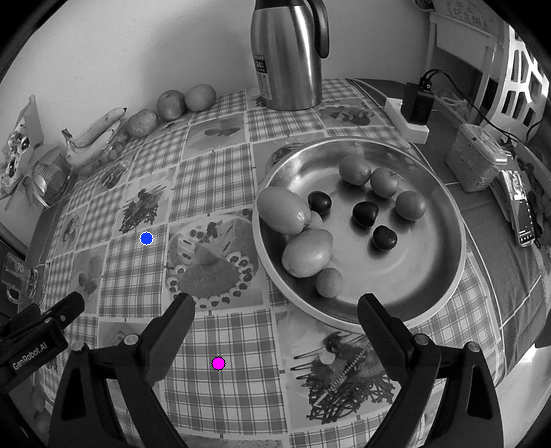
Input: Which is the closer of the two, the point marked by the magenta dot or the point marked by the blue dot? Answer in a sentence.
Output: The nearer one is the point marked by the magenta dot.
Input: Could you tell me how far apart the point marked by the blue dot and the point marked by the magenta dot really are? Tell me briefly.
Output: Best guess: 0.19 m.
